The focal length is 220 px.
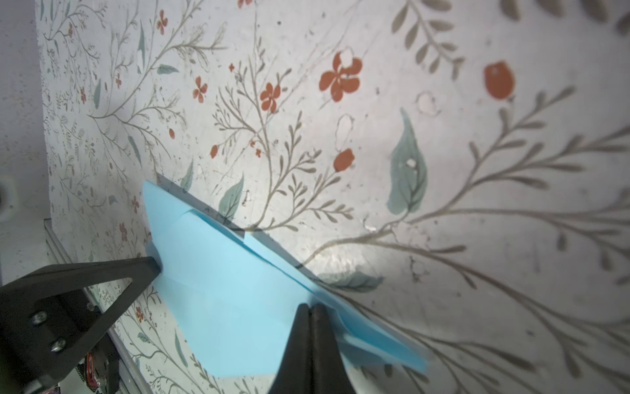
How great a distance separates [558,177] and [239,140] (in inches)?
4.71

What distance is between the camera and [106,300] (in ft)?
0.895

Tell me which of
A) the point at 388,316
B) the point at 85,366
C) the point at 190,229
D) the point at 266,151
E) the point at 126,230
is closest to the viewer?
the point at 388,316

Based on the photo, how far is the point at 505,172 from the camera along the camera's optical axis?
0.197ft

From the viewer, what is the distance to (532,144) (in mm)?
57

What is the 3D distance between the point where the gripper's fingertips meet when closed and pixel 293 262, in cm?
2.3

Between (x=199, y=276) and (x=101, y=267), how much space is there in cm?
7.8

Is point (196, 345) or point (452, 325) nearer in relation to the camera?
point (452, 325)

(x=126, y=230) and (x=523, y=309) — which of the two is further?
(x=126, y=230)

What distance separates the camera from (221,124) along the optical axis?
0.123 m

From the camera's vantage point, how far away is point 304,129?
94mm

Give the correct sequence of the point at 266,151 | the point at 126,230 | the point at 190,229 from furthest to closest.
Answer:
the point at 126,230
the point at 190,229
the point at 266,151

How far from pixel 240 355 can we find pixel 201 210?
0.085 metres

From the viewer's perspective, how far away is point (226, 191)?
126 mm

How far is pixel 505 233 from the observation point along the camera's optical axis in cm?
6.1

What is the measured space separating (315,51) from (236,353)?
0.158m

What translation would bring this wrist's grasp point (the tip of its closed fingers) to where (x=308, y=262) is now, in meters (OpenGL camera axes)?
(-0.001, 0.021, -0.004)

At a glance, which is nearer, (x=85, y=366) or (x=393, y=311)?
(x=393, y=311)

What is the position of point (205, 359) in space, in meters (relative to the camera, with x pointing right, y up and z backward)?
(-0.076, -0.109, -0.153)

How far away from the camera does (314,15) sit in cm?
8.7

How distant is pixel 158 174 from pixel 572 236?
218 mm

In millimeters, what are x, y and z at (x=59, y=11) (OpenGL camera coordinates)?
(-320, 212, -275)

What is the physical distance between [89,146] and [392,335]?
0.355m

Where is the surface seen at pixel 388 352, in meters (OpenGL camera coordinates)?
(0.028, -0.056, -0.082)

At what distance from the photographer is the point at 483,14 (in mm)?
60

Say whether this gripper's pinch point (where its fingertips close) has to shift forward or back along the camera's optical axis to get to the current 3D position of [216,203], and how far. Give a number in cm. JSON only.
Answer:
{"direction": "forward", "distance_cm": 3.8}

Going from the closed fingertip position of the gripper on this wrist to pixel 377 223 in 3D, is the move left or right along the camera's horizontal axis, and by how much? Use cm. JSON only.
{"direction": "right", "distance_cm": 2.4}
